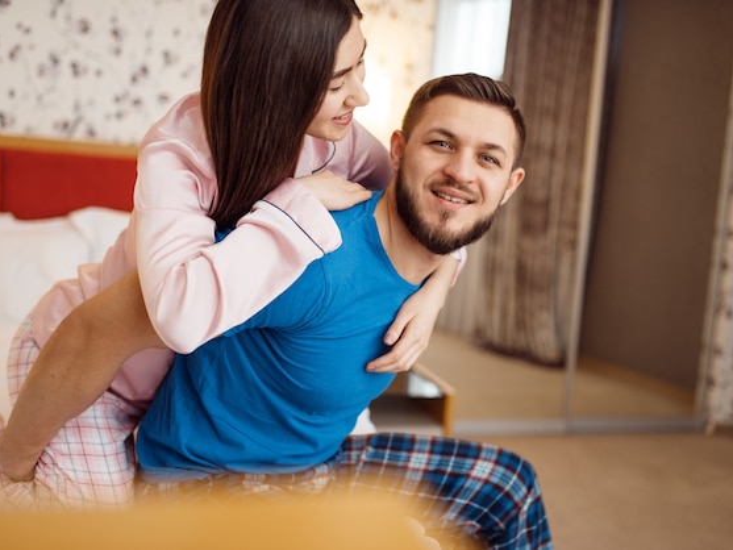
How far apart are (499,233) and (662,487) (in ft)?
4.40

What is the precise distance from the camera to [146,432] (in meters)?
1.18

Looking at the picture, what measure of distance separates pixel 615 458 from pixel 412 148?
2335 millimetres

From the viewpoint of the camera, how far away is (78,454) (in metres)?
1.16

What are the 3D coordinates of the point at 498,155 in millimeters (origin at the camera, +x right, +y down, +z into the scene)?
(225, -203, 1260)

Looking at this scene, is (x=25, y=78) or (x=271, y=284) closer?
(x=271, y=284)

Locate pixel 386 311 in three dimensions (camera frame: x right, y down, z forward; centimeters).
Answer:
(3, 6, 123)

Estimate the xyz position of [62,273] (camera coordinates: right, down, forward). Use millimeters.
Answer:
(-942, -6, 2286)

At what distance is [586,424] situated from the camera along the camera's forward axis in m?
3.49

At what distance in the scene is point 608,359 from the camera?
386 cm

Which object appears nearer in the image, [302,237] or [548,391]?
[302,237]

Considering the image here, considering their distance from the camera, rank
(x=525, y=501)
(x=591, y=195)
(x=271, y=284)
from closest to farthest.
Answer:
(x=271, y=284) → (x=525, y=501) → (x=591, y=195)

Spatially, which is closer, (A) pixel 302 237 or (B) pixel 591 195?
(A) pixel 302 237

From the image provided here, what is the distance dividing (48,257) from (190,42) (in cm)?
106

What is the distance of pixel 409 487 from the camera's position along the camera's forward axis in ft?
4.32

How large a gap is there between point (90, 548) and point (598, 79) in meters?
3.43

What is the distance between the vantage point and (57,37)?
2.70 meters

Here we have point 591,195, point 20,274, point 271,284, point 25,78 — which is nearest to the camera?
point 271,284

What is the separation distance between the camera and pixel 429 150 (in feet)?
4.16

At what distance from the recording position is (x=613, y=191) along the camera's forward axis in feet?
12.3

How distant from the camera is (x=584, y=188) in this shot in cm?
345

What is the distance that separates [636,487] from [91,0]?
108 inches

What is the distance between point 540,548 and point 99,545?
42.1 inches
